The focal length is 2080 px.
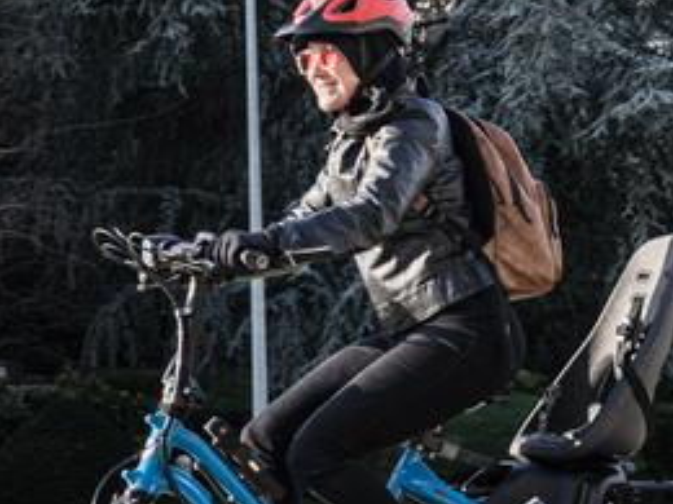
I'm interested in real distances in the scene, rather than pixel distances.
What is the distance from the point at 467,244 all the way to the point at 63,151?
1982cm

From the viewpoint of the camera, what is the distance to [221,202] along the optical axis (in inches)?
921

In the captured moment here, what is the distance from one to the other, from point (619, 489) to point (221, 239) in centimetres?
126

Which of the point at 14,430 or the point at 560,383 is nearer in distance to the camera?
the point at 560,383

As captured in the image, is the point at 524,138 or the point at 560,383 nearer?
the point at 560,383

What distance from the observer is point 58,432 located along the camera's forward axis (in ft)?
72.9

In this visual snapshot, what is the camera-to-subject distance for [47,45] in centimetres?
2267

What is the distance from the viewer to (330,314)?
2168 cm

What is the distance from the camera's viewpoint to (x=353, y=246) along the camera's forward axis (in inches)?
188

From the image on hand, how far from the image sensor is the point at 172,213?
23.5m

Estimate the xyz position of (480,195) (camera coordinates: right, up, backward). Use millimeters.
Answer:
(345, 138, -5009)

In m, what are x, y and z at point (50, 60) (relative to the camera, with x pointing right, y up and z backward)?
(-2.95, 1.99, -22.51)

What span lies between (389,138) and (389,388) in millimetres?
584

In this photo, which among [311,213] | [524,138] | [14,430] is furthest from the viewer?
[14,430]

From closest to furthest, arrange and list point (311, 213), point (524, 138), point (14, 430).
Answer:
1. point (311, 213)
2. point (524, 138)
3. point (14, 430)

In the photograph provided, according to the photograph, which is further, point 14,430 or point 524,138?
point 14,430

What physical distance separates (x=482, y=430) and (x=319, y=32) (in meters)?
18.8

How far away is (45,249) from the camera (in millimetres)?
23800

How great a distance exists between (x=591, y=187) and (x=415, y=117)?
1609 cm

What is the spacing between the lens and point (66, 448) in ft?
72.4

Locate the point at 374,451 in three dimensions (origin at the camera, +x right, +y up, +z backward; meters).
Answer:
(0.09, -0.47, -4.87)

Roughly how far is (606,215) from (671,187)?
102 cm

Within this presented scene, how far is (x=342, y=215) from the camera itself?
4.75 metres
